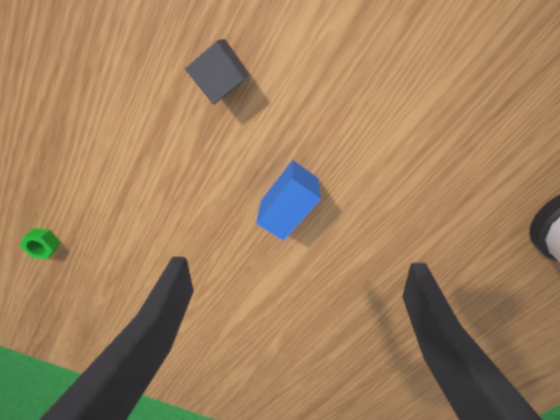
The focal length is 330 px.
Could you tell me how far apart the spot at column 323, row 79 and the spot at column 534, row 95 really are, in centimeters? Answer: Just about 20.0 centimeters.
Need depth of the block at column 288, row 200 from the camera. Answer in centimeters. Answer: I'd estimate 31.6 centimeters.
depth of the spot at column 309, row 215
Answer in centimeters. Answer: The spot at column 309, row 215 sits about 38.0 centimeters away.
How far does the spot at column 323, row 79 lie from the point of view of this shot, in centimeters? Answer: Estimated at 30.8 centimeters.
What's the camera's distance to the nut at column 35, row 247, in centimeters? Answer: Its depth is about 40.8 centimeters.
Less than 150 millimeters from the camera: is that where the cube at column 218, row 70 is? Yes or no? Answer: No
